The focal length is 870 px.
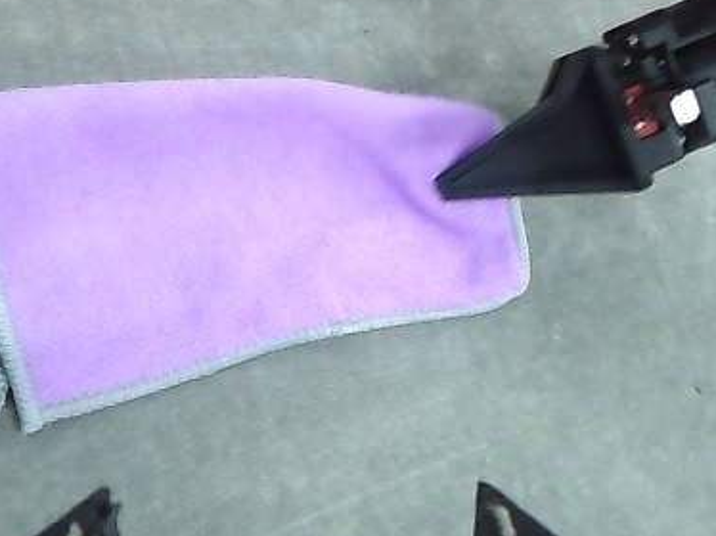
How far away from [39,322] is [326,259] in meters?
0.128

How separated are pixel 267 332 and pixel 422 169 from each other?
0.124 meters

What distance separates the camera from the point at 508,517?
117 mm

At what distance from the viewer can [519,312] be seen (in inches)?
16.85

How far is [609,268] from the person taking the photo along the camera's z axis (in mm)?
477

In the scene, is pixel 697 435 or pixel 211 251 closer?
pixel 211 251

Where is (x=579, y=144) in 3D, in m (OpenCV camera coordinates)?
(0.094, -0.053, 0.383)

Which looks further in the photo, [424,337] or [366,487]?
[424,337]

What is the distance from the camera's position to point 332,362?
357mm

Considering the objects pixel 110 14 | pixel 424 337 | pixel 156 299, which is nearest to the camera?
pixel 156 299

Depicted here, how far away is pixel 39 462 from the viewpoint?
0.278 meters

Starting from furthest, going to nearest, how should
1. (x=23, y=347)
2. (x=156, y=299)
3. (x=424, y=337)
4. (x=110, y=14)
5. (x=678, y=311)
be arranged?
(x=678, y=311)
(x=424, y=337)
(x=110, y=14)
(x=156, y=299)
(x=23, y=347)

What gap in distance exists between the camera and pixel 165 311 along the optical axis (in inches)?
12.39

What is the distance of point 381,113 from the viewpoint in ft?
1.350

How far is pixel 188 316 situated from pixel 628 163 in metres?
0.193

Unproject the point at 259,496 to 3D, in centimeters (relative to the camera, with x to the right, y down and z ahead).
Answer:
(-3.6, 8.5, 31.6)

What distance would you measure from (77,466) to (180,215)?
0.102 metres

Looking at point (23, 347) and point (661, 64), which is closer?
point (23, 347)

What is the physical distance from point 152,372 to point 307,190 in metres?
0.111

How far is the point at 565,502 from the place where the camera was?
39.6 centimetres

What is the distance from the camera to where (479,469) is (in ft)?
1.237

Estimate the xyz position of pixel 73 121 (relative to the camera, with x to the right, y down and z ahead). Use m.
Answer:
(-0.103, -0.053, 0.311)

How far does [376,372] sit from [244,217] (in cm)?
8.6
